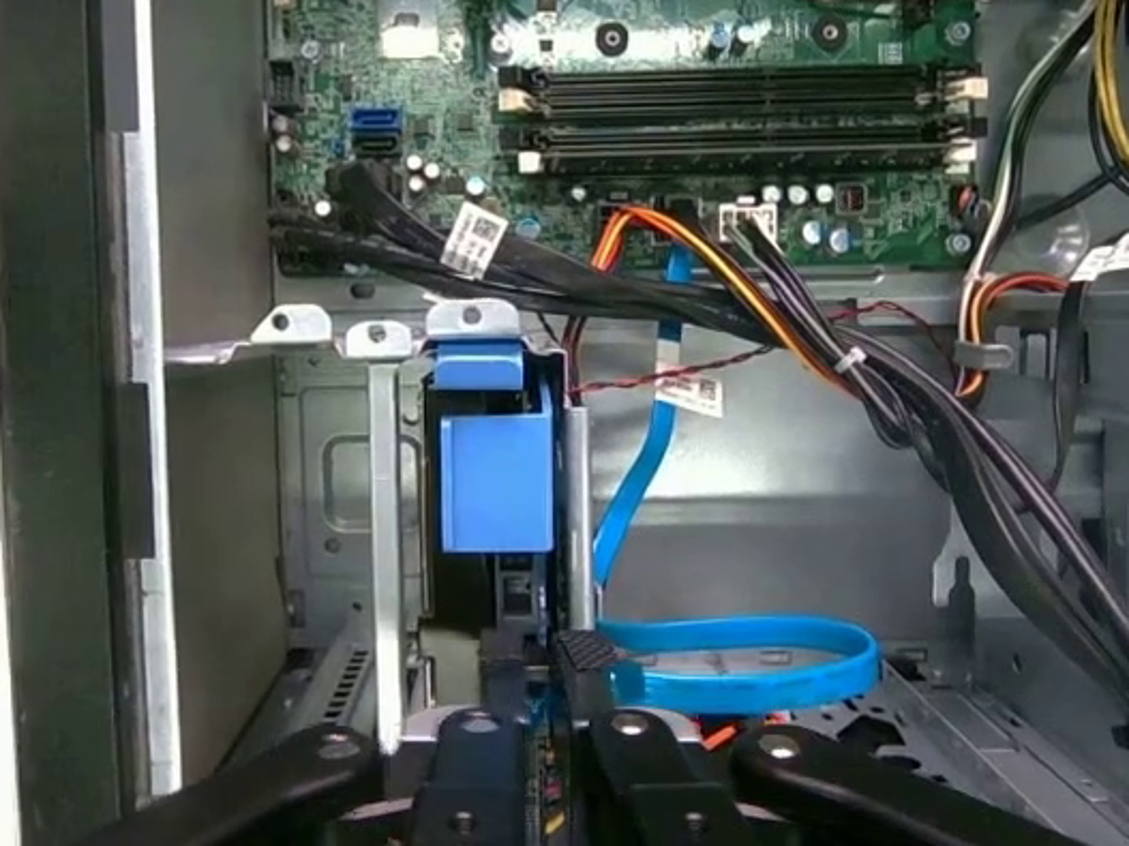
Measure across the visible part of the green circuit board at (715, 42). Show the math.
Real size ≈ 24.3 cm
Edges: (271, 42), (971, 42)
Size in the image = 971 − 271 = 700 px
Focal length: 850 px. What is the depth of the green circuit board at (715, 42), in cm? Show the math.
Depth = focal length × real size ÷ size in the image = 850 × 24.3 ÷ 700 = 29.5 cm
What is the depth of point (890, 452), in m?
0.316
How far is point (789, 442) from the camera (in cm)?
31.7
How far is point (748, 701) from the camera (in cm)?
16.1
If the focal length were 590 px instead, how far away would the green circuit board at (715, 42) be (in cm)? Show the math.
Depth = focal length × real size ÷ size in the image = 590 × 24.3 ÷ 700 = 20.5 cm
